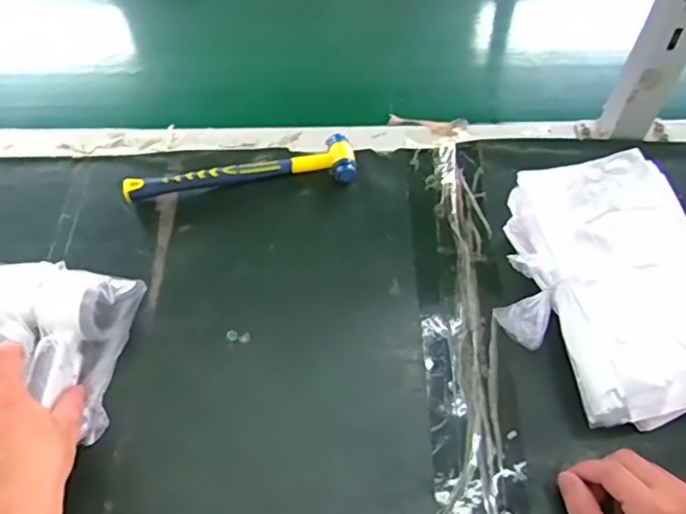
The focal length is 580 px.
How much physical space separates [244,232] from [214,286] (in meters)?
0.063

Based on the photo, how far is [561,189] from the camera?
0.548 metres

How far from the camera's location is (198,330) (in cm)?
55.1

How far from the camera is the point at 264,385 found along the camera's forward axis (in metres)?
0.526

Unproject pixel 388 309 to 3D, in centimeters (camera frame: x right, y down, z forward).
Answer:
(4.4, 5.0, 56.1)

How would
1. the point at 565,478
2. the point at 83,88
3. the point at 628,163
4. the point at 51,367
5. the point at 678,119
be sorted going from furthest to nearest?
the point at 83,88
the point at 678,119
the point at 628,163
the point at 51,367
the point at 565,478

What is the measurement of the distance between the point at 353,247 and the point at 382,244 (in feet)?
0.101

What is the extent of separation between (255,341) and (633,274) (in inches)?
13.51

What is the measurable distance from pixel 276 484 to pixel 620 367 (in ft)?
0.969

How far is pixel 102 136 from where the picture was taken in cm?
68.4

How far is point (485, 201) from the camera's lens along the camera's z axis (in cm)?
60.7

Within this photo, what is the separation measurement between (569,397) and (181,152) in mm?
484

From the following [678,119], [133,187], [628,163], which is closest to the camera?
[628,163]

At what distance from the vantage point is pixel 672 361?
1.505 ft

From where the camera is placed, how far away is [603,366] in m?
0.462

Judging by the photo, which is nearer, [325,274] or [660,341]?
[660,341]

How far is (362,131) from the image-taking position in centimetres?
67.3

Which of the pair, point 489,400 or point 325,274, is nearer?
point 489,400

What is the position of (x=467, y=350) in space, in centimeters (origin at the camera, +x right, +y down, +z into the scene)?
(11.4, 8.6, 53.0)

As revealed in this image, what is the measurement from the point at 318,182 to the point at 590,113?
0.351 m

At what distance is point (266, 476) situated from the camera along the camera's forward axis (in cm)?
48.6

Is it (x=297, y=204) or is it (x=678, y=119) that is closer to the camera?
(x=297, y=204)

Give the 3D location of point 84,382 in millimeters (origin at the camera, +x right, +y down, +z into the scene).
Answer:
(-228, 110, 522)
